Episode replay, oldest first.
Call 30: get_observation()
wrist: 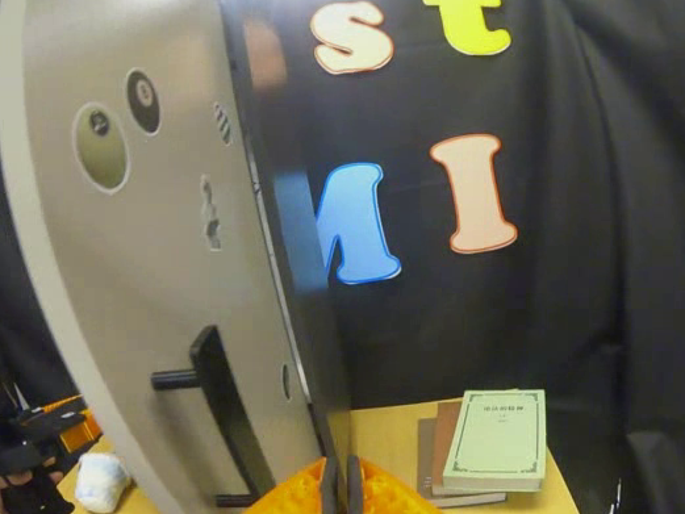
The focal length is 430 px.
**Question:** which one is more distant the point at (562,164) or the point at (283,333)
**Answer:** the point at (562,164)

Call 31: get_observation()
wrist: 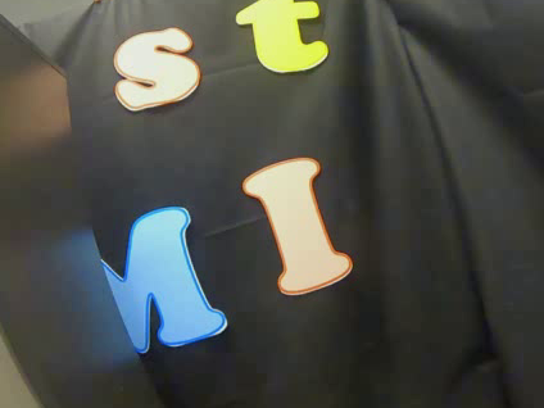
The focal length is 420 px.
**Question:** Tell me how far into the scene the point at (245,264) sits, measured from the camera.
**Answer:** 839 mm

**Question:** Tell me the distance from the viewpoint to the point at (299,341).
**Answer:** 825 mm

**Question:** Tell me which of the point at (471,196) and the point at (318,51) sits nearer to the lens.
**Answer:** the point at (471,196)

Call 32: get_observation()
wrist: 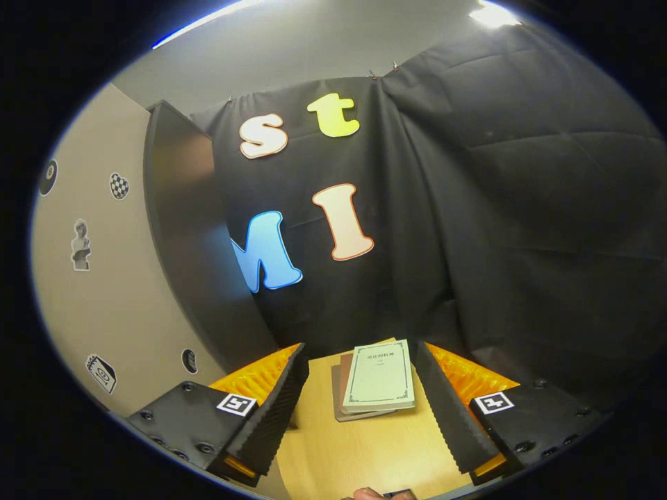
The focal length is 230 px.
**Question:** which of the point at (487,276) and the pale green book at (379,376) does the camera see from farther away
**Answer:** the point at (487,276)

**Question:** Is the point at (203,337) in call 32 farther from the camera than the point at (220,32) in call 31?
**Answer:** no

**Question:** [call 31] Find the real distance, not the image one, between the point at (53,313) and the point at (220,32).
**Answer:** 778 mm

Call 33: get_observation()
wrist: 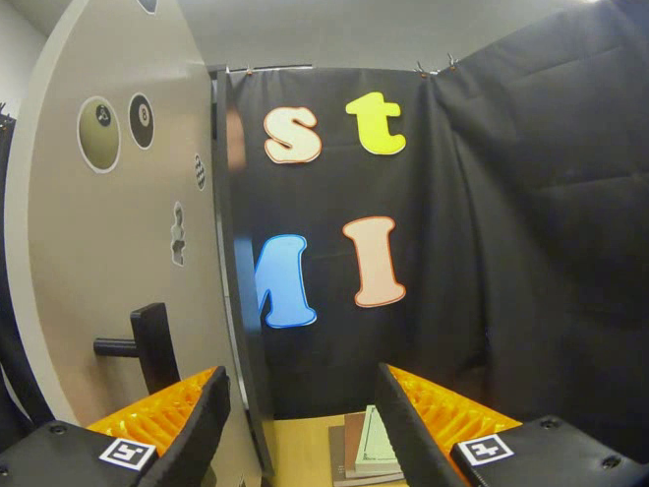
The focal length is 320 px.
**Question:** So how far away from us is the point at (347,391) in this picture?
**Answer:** 912 mm

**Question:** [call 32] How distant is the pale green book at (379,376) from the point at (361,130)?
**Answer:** 965 mm

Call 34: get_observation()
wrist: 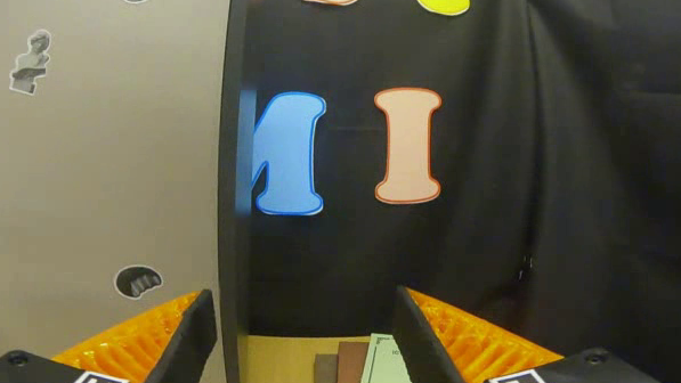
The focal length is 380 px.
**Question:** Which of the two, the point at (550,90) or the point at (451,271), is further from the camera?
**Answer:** the point at (451,271)

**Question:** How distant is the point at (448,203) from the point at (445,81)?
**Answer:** 346 mm

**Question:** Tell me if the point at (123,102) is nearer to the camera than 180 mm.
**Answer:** no

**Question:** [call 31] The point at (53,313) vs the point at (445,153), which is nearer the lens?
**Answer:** the point at (53,313)

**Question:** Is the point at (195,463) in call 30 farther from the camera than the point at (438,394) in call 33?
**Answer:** yes

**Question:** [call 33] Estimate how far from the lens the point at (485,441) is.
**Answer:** 67 mm

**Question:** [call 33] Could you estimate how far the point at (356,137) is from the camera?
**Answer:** 992 mm

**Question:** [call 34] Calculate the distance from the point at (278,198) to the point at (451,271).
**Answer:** 500 mm

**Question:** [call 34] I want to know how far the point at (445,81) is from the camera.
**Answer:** 851 mm

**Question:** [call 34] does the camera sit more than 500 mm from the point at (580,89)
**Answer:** yes

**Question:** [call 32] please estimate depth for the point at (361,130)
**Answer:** 781 mm

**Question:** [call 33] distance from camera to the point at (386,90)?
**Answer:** 1029 mm

